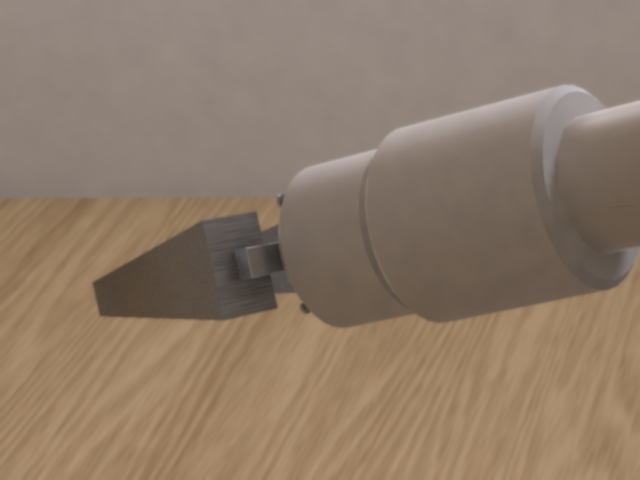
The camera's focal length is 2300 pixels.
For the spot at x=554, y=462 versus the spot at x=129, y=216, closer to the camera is the spot at x=554, y=462.
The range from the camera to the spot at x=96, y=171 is 308 centimetres.
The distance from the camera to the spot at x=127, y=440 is 254 centimetres.
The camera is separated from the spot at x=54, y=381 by 266 centimetres.
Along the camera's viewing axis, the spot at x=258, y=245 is 81 centimetres out.
